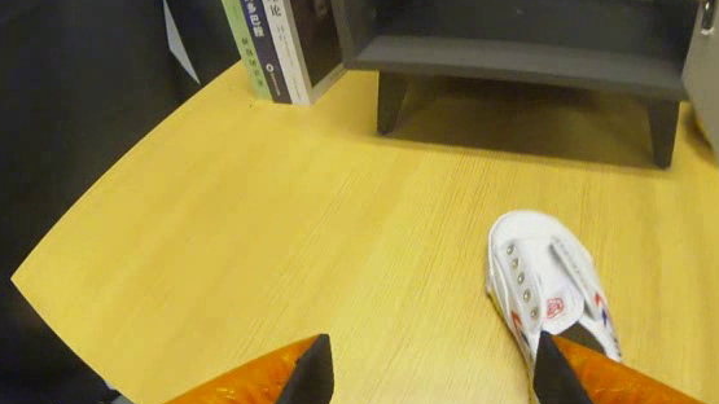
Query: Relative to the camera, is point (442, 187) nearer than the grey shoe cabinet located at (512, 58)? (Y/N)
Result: N
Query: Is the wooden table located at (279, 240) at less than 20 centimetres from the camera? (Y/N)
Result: N
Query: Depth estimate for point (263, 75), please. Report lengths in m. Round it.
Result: Approximately 0.61 metres
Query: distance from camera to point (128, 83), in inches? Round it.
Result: Approximately 32 inches
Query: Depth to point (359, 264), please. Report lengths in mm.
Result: Approximately 397 millimetres
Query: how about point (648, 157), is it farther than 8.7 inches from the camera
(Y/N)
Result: Y
